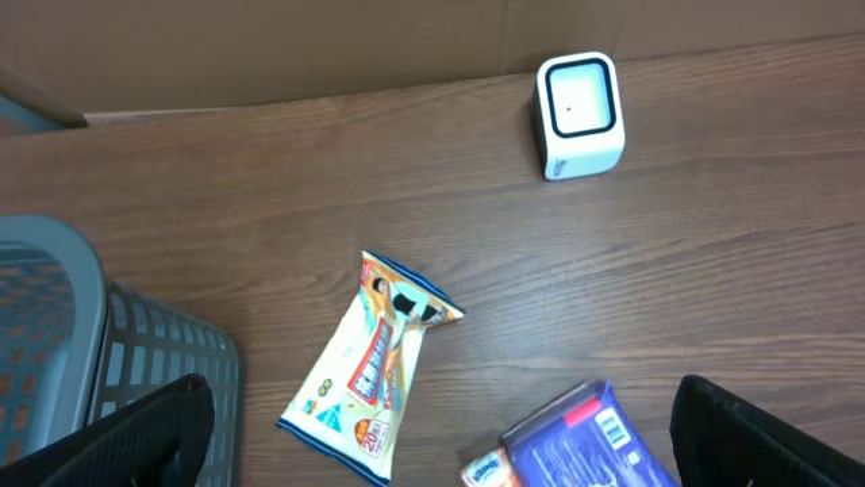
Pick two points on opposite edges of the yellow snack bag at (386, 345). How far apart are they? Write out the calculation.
Physical size ≈ 20.8 cm
Opposite edges: (331, 455), (421, 277)
Size in pixels = √((421 - 331)² + (455 - 277)²) = 199 px
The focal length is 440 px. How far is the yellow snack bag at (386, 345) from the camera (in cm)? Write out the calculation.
Depth = focal length · physical size / size in pixels = 440 · 20.8 / 199 = 46.0 cm
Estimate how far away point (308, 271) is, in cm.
54.7
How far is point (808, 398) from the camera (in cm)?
45.8
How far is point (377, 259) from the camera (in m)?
0.505
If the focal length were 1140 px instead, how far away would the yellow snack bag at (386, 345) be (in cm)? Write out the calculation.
Depth = focal length · physical size / size in pixels = 1140 · 20.8 / 199 = 119.2 cm
